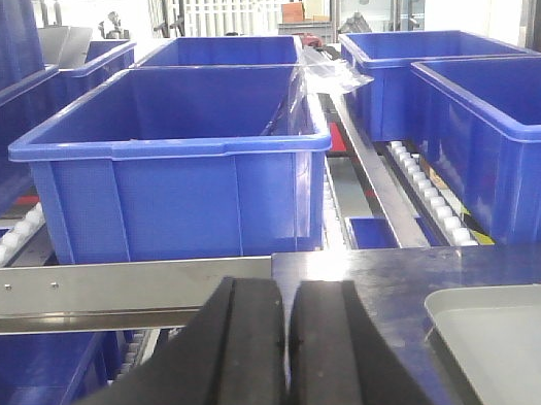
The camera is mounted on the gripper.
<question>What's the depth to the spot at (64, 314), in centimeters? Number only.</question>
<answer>62.0</answer>
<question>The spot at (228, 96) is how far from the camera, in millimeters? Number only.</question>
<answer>978</answer>
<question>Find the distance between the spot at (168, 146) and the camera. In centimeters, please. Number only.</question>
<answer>54.5</answer>
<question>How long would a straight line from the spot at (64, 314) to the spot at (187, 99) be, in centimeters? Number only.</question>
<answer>50.0</answer>
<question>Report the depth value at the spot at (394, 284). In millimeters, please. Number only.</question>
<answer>491</answer>
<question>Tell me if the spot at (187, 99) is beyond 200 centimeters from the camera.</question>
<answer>no</answer>
